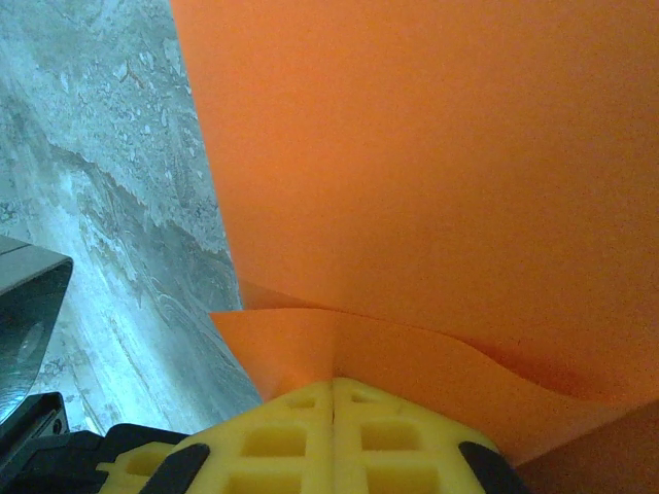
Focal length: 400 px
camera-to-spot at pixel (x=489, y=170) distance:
2.2in
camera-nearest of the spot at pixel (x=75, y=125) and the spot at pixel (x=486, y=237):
the spot at pixel (x=486, y=237)
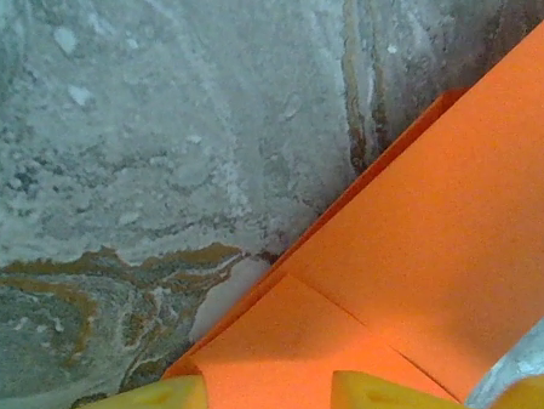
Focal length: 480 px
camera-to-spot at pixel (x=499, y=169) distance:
4.0in
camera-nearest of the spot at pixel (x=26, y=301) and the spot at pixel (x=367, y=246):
the spot at pixel (x=26, y=301)
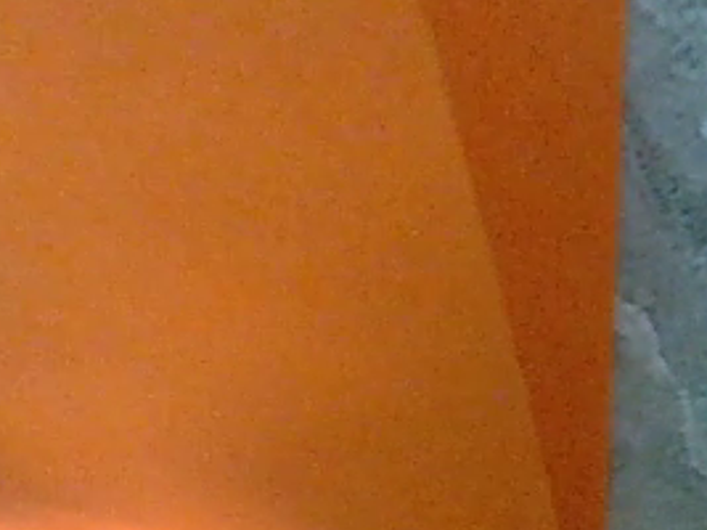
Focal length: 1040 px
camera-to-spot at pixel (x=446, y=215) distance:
2.7in
